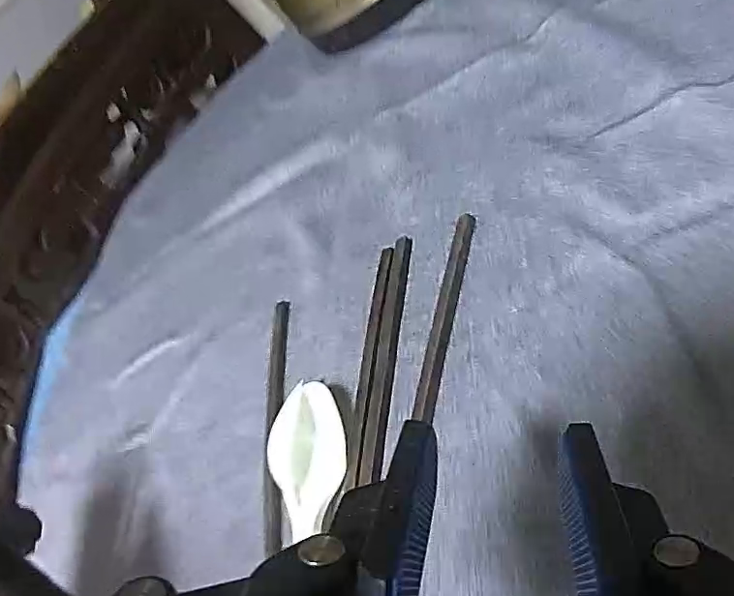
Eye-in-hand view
Operator: Checking: how far is the spot at pixel (81, 209) from the spot at pixel (30, 496)?
(a) 13.8 inches
(b) 4.6 inches
(c) 8.0 inches
Robot: a
Operator: Checking: how far is the spot at pixel (227, 236) from the spot at pixel (555, 151)?
(a) 19.6 inches
(b) 9.8 inches
Robot: b
Operator: Checking: how far is the spot at pixel (703, 317) from the spot at pixel (47, 365)?
(a) 23.4 inches
(b) 12.2 inches
(c) 86.7 inches
(d) 45.0 inches
Robot: a
Operator: Estimate the camera's range to the spot at pixel (81, 209).
(a) 26.0 inches
(b) 39.1 inches
(c) 58.8 inches
(d) 88.4 inches
Robot: a
Operator: what depth is the spot at pixel (47, 365) at
(a) 34.2 inches
(b) 21.9 inches
(c) 14.0 inches
(d) 53.4 inches
Robot: b
Operator: Depth estimate for the spot at pixel (635, 279), please.
(a) 7.1 inches
(b) 3.3 inches
Robot: a
